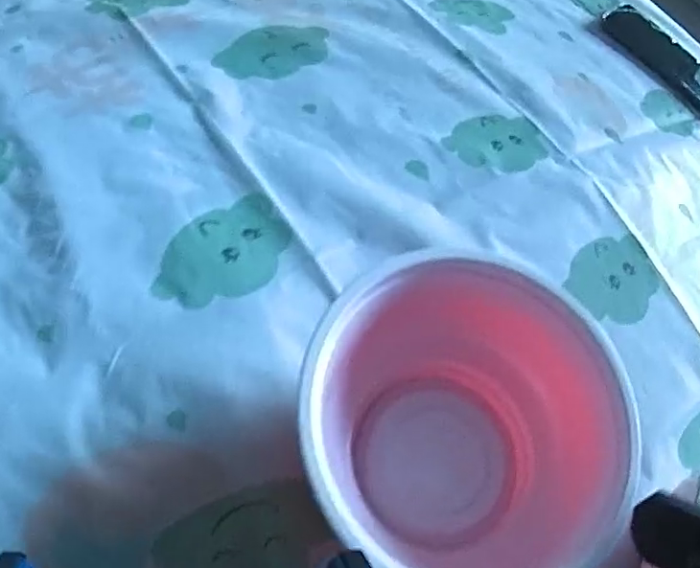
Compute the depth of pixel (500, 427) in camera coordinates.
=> Approx. 22.5 cm
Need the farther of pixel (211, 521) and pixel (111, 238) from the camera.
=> Pixel (111, 238)
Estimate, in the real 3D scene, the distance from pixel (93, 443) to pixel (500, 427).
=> Approx. 15.8 cm
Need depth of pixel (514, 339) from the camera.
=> Approx. 21.2 cm
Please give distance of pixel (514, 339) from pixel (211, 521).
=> Approx. 12.8 cm
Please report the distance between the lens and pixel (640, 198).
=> Approx. 31.1 cm
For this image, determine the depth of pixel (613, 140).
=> Approx. 33.5 cm
